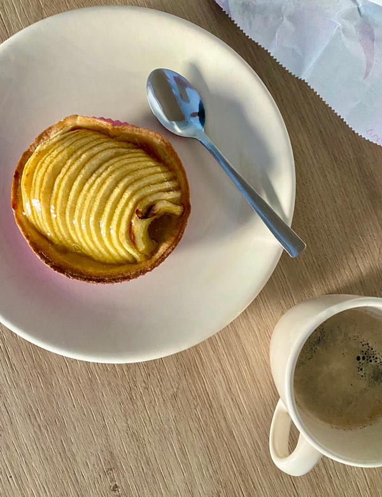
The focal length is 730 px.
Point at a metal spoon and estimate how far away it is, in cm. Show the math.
Position in the image: (191, 124)
Edge pixels: (151, 72), (298, 253)
Apparent size = sqrt((298 - 151)**2 + (253 - 72)**2) = 233 px
Actual size ~ 13.5 cm
Depth = focal length * actual size / apparent size = 730 * 13.5 / 233 = 42.3 cm
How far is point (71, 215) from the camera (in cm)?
40.5
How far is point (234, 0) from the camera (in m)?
0.43
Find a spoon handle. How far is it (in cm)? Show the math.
Position in the image: (258, 203)
Edge pixels: (201, 136), (300, 253)
Apparent size = sqrt((300 - 201)**2 + (253 - 136)**2) = 153 px
Actual size ~ 8.7 cm
Depth = focal length * actual size / apparent size = 730 * 8.7 / 153 = 41.5 cm
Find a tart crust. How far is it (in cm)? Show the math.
Position in the image: (84, 262)
Edge pixels: (58, 272), (151, 131)
Apparent size = sqrt((151 - 58)**2 + (272 - 131)**2) = 169 px
Actual size ~ 9.6 cm
Depth = focal length * actual size / apparent size = 730 * 9.6 / 169 = 41.5 cm
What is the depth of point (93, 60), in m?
0.42
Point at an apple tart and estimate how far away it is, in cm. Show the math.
Position in the image: (100, 199)
Edge pixels: (14, 176), (186, 220)
Apparent size = sqrt((186 - 14)**2 + (220 - 176)**2) = 178 px
Actual size ~ 9.9 cm
Depth = focal length * actual size / apparent size = 730 * 9.9 / 178 = 40.6 cm
